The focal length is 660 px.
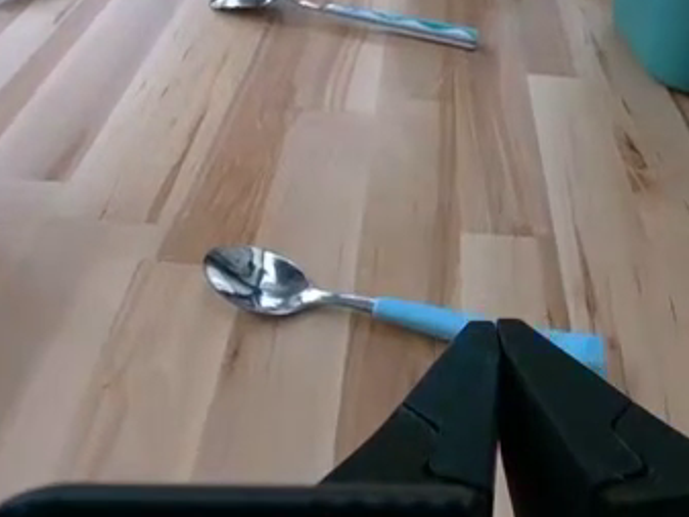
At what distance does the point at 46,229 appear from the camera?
29.7 centimetres

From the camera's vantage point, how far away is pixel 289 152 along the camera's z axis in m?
0.335

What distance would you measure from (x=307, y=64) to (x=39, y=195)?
0.163m

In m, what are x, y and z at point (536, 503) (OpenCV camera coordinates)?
(0.023, 0.029, 0.078)

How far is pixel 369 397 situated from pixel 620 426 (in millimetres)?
175

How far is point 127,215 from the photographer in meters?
0.303

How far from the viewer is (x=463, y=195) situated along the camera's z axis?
312 millimetres

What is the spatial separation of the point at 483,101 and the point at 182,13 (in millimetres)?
204

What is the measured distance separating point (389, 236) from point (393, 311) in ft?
0.162

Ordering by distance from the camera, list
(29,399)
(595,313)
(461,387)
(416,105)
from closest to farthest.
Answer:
(461,387) < (29,399) < (595,313) < (416,105)

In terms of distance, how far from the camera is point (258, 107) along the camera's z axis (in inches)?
14.27

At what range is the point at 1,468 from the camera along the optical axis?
0.223m

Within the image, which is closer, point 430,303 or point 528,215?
point 430,303

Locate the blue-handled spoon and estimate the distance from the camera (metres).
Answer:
(293, 289), 0.265 metres

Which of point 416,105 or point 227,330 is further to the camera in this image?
point 416,105

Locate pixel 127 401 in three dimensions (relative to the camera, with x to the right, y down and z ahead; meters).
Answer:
(-0.072, 0.048, 0.238)

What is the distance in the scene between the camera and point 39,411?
0.236 m

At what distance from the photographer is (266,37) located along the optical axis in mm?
415
